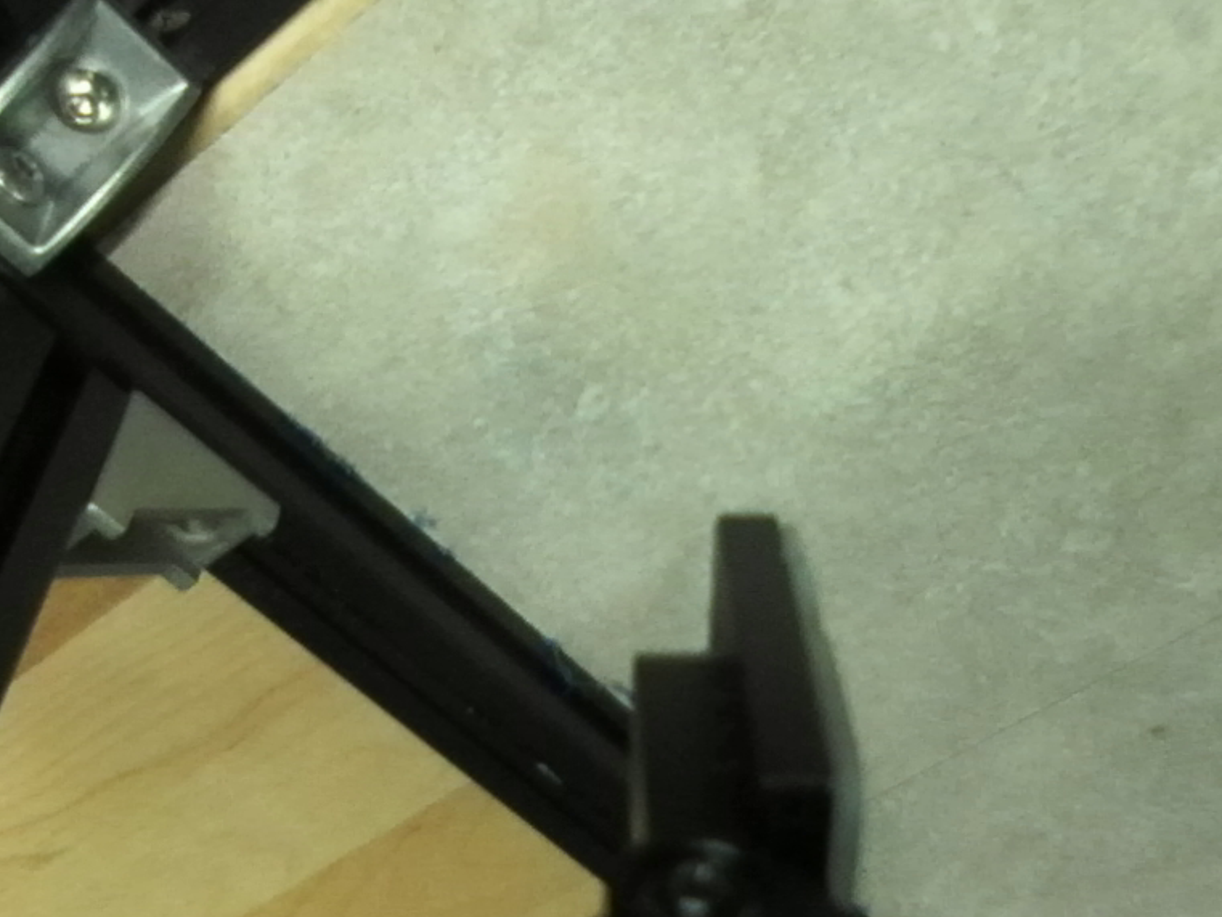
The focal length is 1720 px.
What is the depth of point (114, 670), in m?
0.304
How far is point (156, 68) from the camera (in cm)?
22.9
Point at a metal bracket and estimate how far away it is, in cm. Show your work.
Position in the image: (71, 126)
Edge pixels: (0, 81), (118, 191)
Size in the image = √((118 - 0)² + (191 - 81)²) = 161 px
Real size ≈ 2.0 cm
Distance = focal length × real size / size in the image = 1720 × 2.0 / 161 = 21.4 cm
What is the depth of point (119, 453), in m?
0.232
